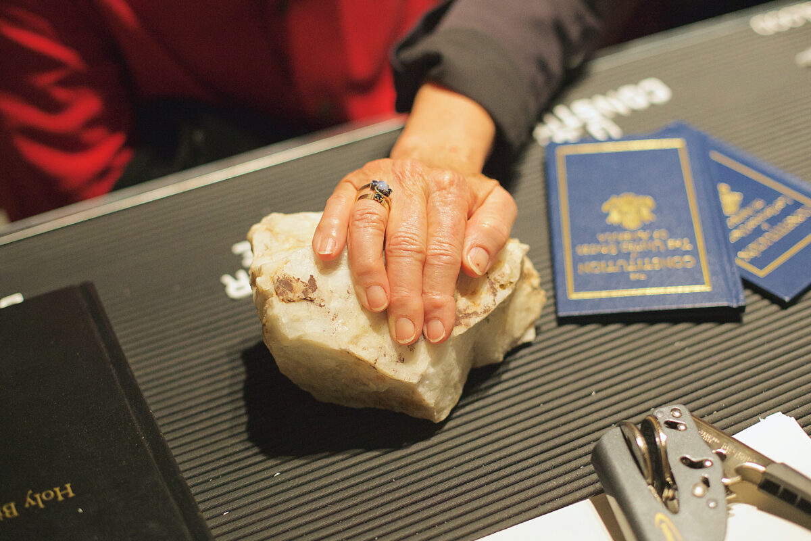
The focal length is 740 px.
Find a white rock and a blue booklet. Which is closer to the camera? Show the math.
White rock: at (362, 337), depth ~ 36.4 cm
Blue booklet: at (638, 228), depth ~ 45.9 cm
Compare the depths: 36.4 < 45.9
Answer: white rock
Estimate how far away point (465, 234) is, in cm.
39.2
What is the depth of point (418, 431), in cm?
39.4
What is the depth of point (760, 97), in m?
0.56
